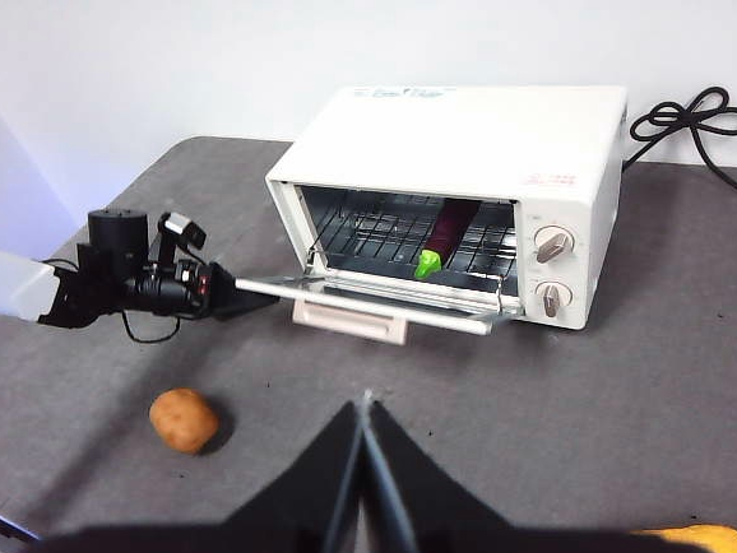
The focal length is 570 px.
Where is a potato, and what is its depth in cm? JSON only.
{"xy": [182, 419], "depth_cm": 63.1}
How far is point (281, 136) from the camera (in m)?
1.134
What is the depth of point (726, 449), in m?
0.537
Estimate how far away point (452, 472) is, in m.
0.580
